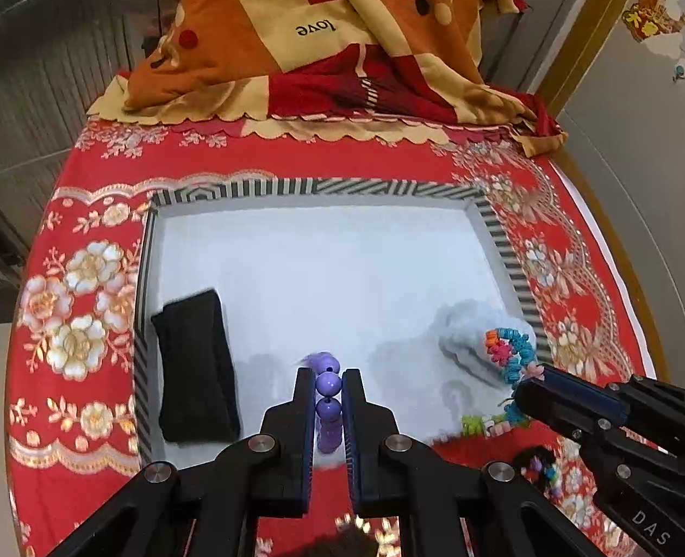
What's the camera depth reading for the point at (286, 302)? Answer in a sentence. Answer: From the viewpoint of this photo, the point at (286, 302) is 27 cm away.
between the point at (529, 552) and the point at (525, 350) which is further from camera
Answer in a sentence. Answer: Between the point at (529, 552) and the point at (525, 350), the more distant from the lens is the point at (525, 350).
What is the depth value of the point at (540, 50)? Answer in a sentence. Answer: The point at (540, 50) sits 58 cm from the camera.
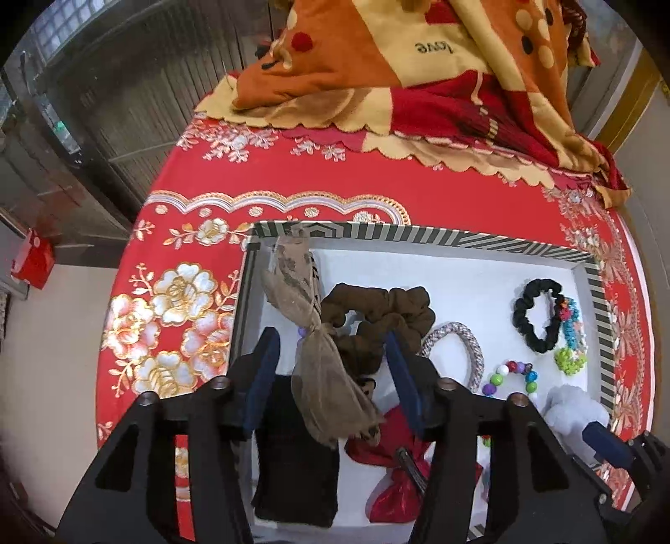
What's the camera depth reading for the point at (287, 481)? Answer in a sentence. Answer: From the viewpoint of this photo, the point at (287, 481) is 11 cm away.
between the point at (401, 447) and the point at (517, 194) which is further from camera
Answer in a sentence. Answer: Between the point at (401, 447) and the point at (517, 194), the more distant from the lens is the point at (517, 194).
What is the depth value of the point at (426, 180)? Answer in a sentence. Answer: The point at (426, 180) sits 23 cm from the camera.
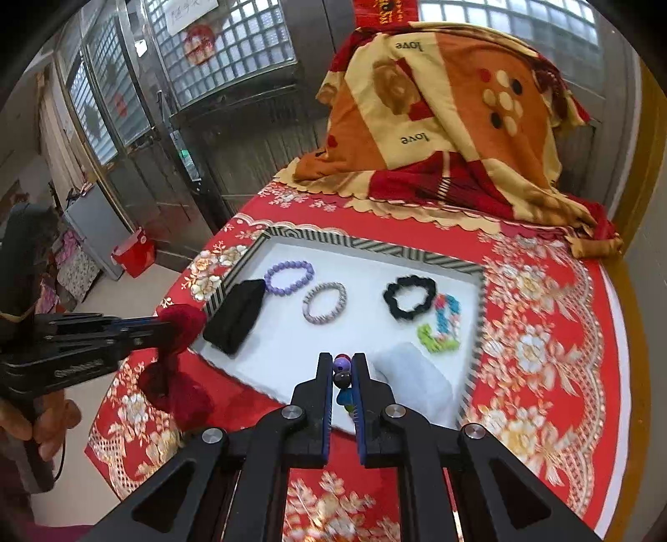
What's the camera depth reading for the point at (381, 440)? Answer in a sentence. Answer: From the viewpoint of this photo, the point at (381, 440) is 7 cm away.
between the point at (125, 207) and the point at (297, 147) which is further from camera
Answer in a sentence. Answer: Between the point at (125, 207) and the point at (297, 147), the more distant from the lens is the point at (125, 207).
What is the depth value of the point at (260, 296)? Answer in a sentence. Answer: The point at (260, 296) sits 33 cm from the camera.
